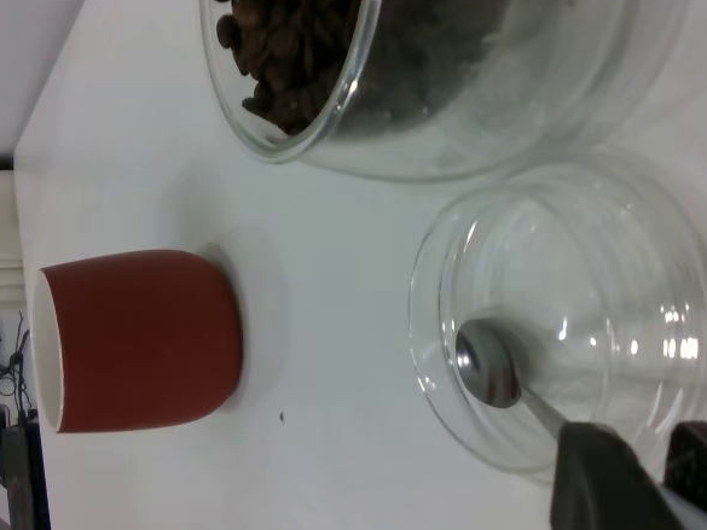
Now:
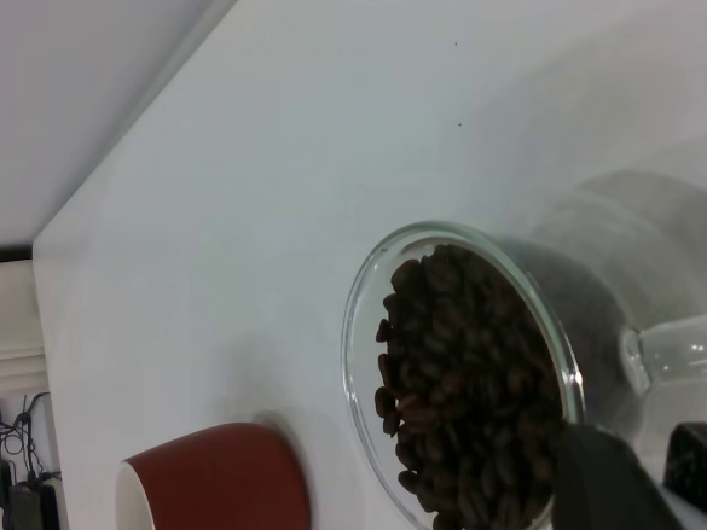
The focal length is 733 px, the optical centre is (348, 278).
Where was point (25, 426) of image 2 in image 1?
[17, 366]
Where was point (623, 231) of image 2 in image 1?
out of view
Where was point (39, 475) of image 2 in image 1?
[28, 412]
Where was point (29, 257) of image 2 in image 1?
[10, 168]
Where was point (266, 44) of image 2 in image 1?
out of view
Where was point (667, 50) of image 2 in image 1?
out of view
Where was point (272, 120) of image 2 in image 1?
out of view
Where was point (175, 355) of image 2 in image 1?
[129, 218]
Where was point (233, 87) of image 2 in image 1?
out of view
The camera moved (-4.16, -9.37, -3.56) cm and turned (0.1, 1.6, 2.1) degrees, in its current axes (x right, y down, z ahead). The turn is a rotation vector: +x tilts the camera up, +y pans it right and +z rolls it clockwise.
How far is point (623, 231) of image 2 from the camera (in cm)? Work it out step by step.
Match in image 1: out of view, so can't triangulate
Depth: about 22.6 cm
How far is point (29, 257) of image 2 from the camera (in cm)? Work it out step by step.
Match in image 1: (10, 168)
Lens distortion: small
Corrected for the turn = (10, 168) rotated by (-0.1, -1.6, -2.1) degrees = (-19, 181)
Disparity in y = 181 - 257 = -76 px
Pixels from centre = 181 - 278 = -97 px
Depth = (focal length * move down - pixels from centre * move ahead) / disparity = (733 * (-9.37) - (-97) * (-3.56)) / (-76) = (-6868.21 - 345.32) / (-76) = -7213.53 / (-76) = 94.9 cm
